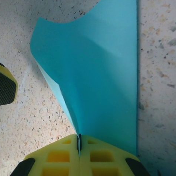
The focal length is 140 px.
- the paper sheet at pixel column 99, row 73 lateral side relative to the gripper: right
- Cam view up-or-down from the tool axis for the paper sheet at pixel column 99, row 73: up
